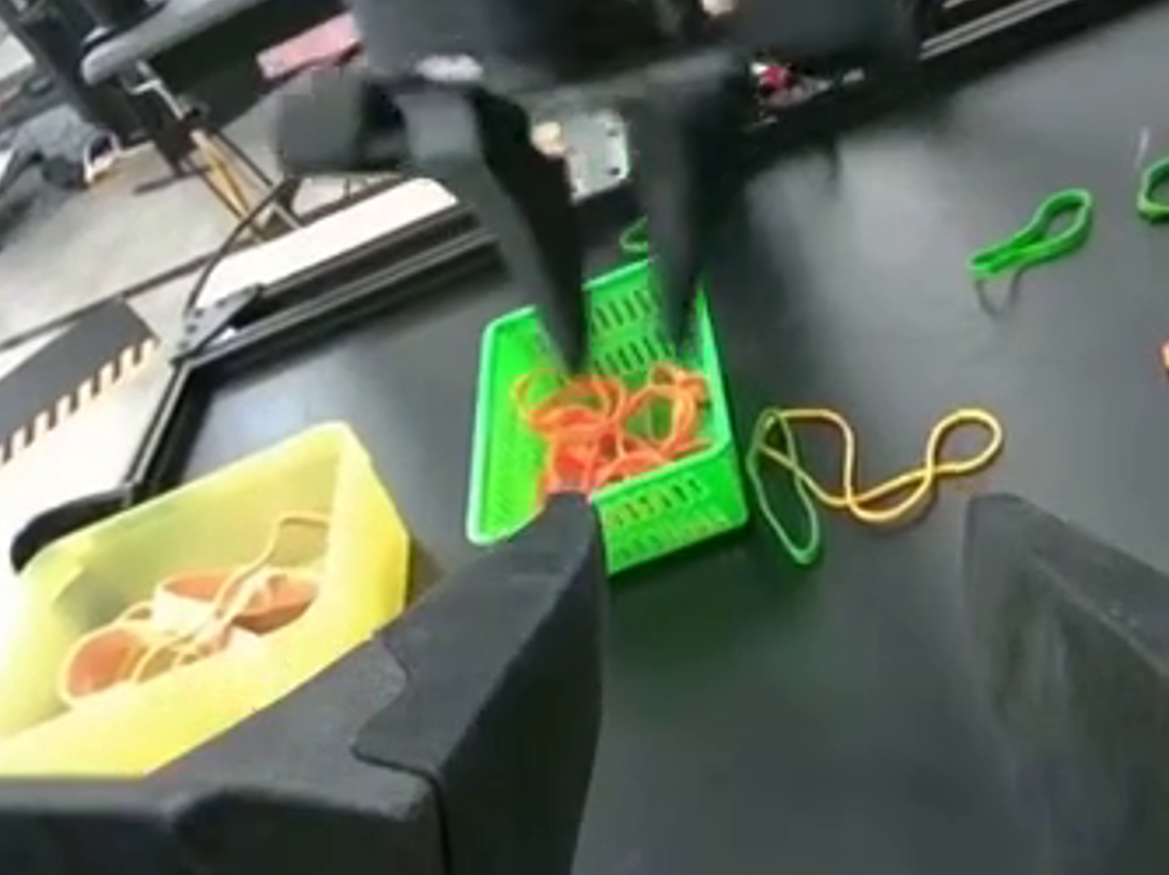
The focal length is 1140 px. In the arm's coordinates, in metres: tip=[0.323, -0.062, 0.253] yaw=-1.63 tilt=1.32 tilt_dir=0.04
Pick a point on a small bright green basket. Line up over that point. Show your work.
Small bright green basket: at (603, 432)
Where the gripper would land: below the picture
Gap right in the picture ≈ -0.143 m
Gap up in the picture ≈ 0.331 m
Picture right, in the arm's axes = (cos(yaw), sin(yaw)) = (cos(-1.63), sin(-1.63)) = (-0.059, -0.998)
Picture up, in the arm's axes = (-sin(yaw), cos(yaw)) = (0.998, -0.059)
Move = gap right · picture right + gap up · picture up = -0.143 · (-0.059, -0.998) + 0.331 · (0.998, -0.059) = (0.339, 0.123) m
Target = tip + move = (0.323, -0.062) + (0.339, 0.123) = (0.662, 0.061) m
Distance to move = √(0.339² + 0.123²) = 0.361 m
Lined up to begin with (within 0.02 m)? 0.361 ≥ 0.02, so no
